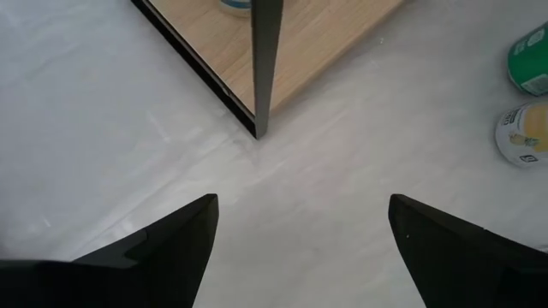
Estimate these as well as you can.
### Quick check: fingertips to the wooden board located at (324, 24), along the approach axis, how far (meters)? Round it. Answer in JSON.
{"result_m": 0.13}

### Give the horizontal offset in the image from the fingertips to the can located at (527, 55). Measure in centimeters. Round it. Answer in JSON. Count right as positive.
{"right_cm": 21}

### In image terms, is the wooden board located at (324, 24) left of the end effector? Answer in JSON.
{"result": false}

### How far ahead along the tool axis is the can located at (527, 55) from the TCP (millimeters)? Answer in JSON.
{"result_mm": 157}

